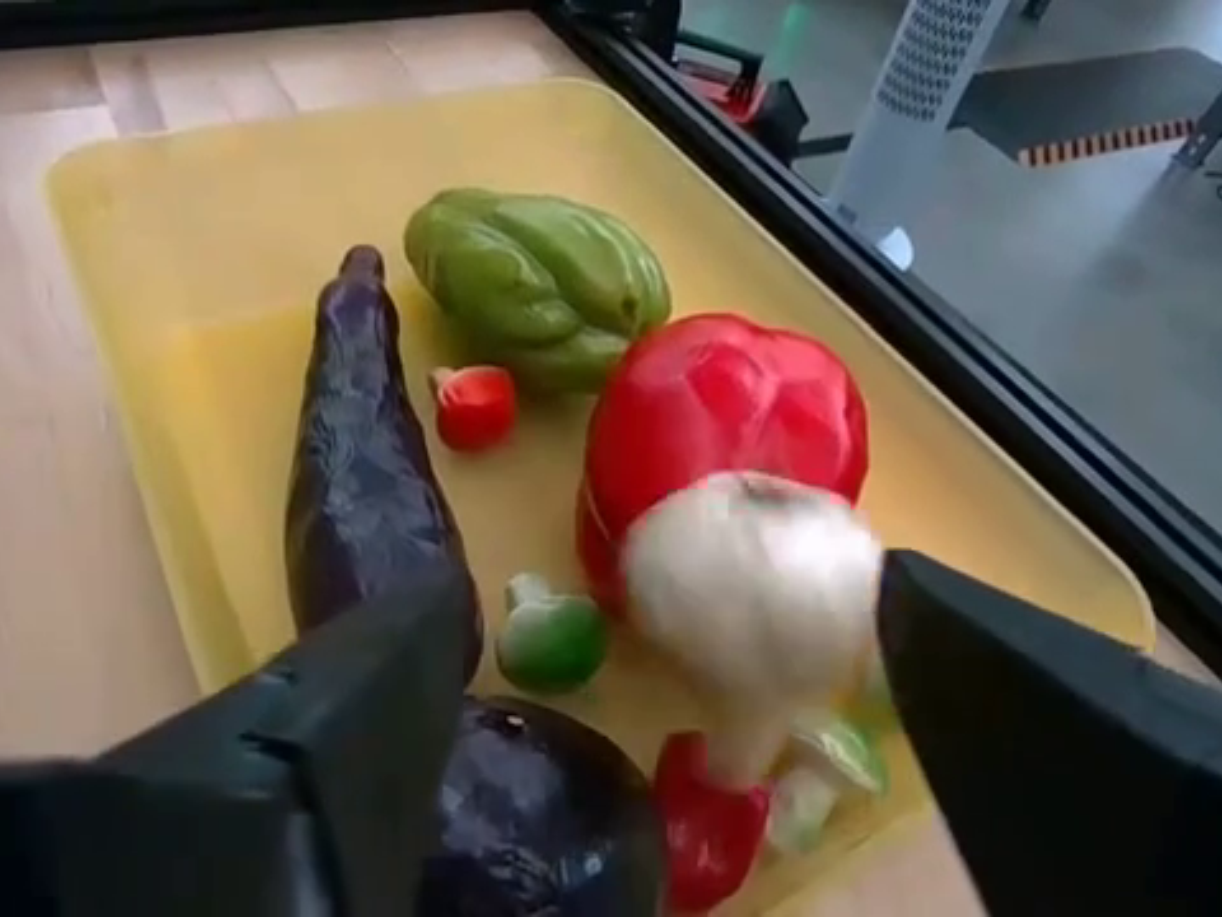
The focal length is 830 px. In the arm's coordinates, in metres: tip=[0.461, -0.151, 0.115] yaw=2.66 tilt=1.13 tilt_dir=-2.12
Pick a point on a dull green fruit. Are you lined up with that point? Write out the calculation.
Dull green fruit: pixel (543, 278)
Where the gripper would land, going straight down: (598, 787)
Error right in the image ~ -0.017 m
Error up in the image ~ 0.147 m
Image right, in the arm's axes = (cos(yaw), sin(yaw)) = (cos(2.66), sin(2.66)) = (-0.886, 0.463)
Image up, in the arm's axes = (-sin(yaw), cos(yaw)) = (-0.463, -0.886)
Move = error right * image right + error up * image up = -0.017 * (-0.886, 0.463) + 0.147 * (-0.463, -0.886) = (-0.053, -0.138) m
New position = tip + move = (0.461, -0.151) + (-0.053, -0.138) = (0.408, -0.289) m
Distance to move = sqrt((-0.053)**2 + (-0.138)**2) = 0.148 m
Lined up (within 0.02 m)? 0.148 >= 0.02, so no
